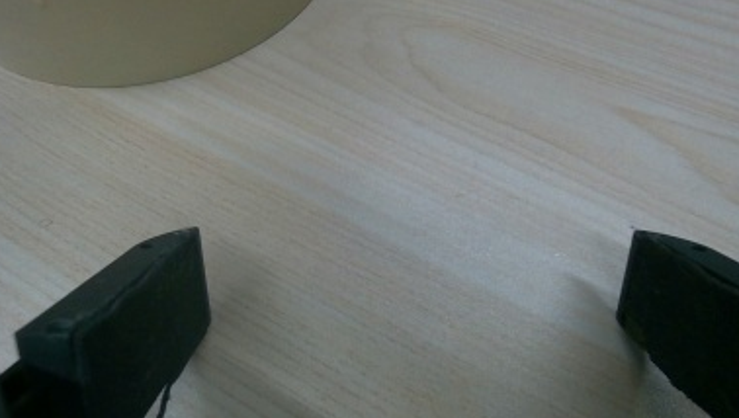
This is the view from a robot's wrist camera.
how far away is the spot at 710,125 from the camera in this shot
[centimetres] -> approximately 12.2 centimeters
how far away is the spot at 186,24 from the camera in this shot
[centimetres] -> approximately 12.0 centimeters
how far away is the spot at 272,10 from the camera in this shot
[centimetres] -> approximately 13.5 centimeters
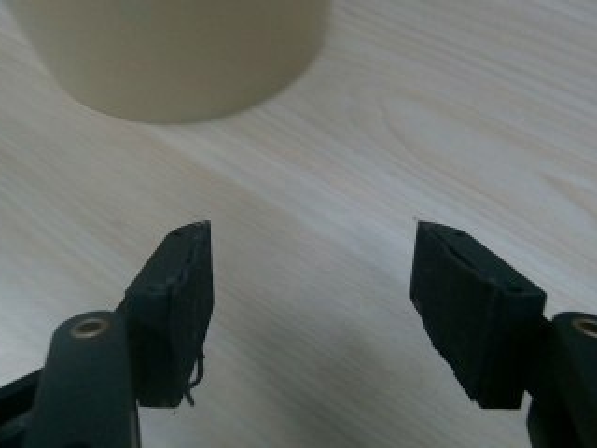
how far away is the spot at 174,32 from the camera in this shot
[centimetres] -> approximately 12.7 centimeters
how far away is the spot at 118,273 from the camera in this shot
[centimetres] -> approximately 13.1 centimeters
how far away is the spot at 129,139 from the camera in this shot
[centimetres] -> approximately 15.7 centimeters
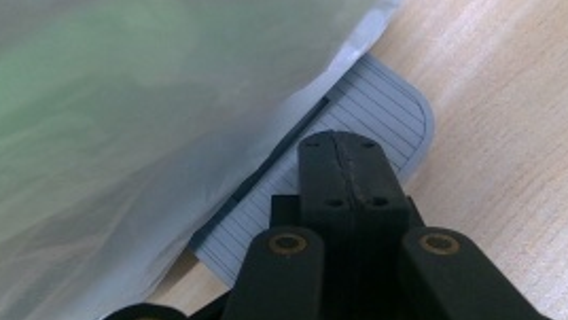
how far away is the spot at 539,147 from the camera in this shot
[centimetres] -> approximately 11.5 centimeters
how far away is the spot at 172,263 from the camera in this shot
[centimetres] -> approximately 11.7 centimeters
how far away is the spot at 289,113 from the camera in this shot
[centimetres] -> approximately 11.2 centimeters
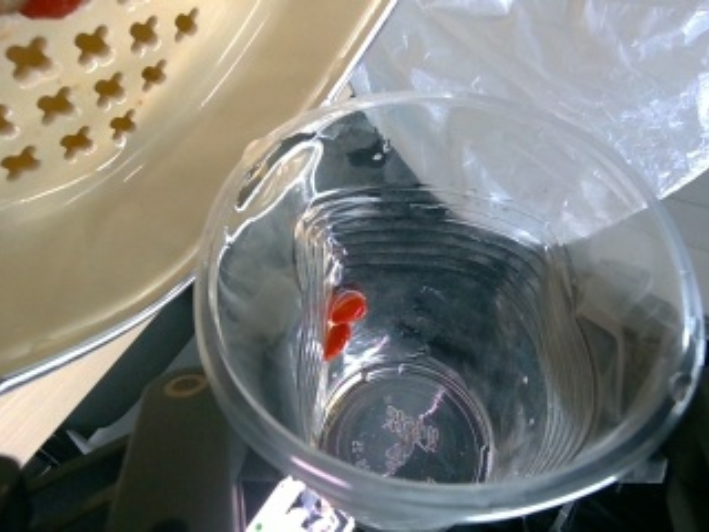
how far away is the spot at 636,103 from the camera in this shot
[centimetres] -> approximately 17.4 centimeters
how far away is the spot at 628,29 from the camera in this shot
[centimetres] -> approximately 16.2 centimeters
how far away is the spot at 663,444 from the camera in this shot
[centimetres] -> approximately 7.0 centimeters
